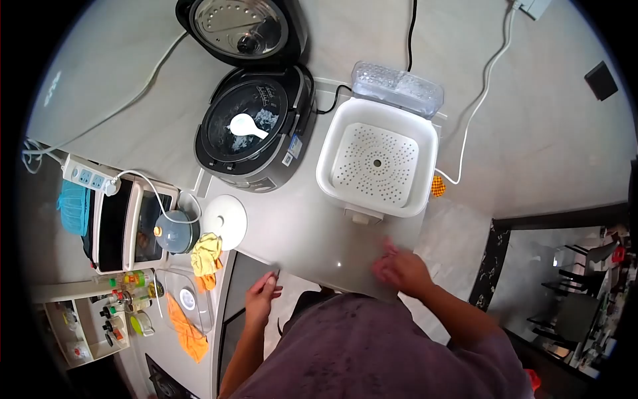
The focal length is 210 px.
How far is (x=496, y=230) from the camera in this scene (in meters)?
1.231

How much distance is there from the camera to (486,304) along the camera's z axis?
1.157 m

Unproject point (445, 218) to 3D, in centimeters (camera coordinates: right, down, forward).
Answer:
(80.7, 7.5, 128.2)

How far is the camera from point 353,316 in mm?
326

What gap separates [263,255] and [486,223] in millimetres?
1560

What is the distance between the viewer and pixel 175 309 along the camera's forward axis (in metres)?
0.564

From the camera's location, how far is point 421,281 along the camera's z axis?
1.361 ft

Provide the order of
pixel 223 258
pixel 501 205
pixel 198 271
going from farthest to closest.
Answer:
pixel 501 205, pixel 223 258, pixel 198 271

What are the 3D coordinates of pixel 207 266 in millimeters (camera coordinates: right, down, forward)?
(-381, 181, 531)

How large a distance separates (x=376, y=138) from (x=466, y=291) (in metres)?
1.400

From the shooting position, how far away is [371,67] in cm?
37.0

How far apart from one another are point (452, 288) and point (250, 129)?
1.548 metres

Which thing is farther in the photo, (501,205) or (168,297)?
(501,205)

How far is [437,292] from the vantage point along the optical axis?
0.398 meters

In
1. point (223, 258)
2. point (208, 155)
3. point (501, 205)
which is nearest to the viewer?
point (208, 155)

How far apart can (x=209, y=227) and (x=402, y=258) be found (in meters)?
0.585

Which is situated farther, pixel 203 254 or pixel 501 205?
pixel 501 205

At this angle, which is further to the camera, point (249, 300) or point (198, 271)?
point (198, 271)

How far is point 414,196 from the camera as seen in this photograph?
448 mm

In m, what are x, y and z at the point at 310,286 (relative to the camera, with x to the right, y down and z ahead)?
(-0.133, 0.519, 1.287)

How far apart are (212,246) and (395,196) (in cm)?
54.6

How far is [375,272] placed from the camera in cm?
49.5

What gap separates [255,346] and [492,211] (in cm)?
168.1
